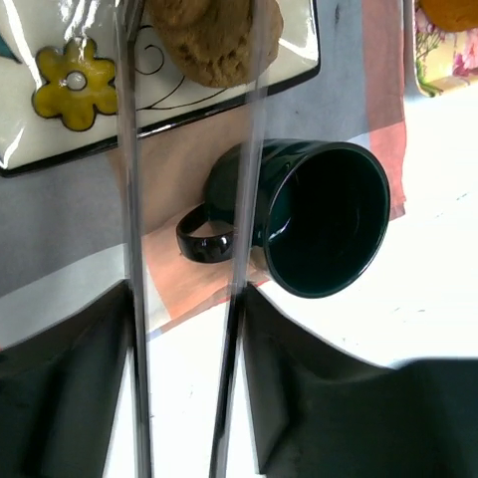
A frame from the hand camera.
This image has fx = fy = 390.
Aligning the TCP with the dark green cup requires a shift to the right.
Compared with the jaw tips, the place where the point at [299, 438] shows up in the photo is lower.
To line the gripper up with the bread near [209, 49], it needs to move 9 millimeters right.
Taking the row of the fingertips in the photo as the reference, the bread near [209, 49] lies above it.
